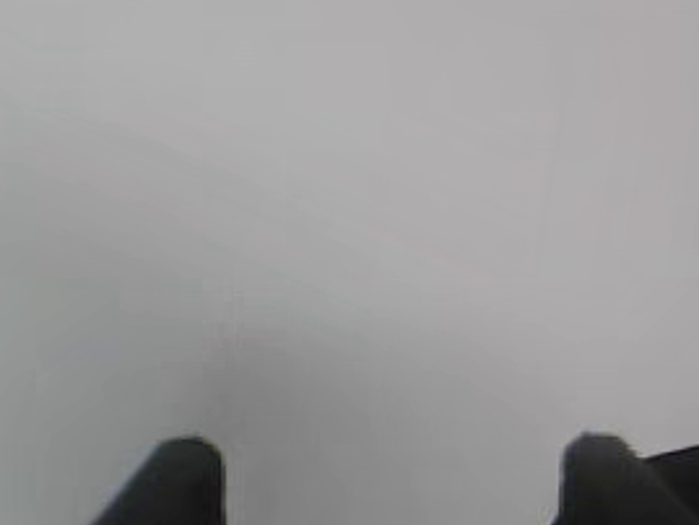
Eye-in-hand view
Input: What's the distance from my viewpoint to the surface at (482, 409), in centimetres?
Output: The surface at (482, 409) sits 33.1 cm from the camera.
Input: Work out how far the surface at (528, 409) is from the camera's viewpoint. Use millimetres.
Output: Looking through the camera, the surface at (528, 409) is about 333 mm away.
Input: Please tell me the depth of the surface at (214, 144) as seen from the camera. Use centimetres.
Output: The z-distance from the camera to the surface at (214, 144) is 30.7 cm.
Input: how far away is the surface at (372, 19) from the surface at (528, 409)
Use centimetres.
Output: Going straight from the surface at (528, 409) to the surface at (372, 19) covers 10.8 cm.
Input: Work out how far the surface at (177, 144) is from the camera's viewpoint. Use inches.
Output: The surface at (177, 144) lies at roughly 12.0 in from the camera.
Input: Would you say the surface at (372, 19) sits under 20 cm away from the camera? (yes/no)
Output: no
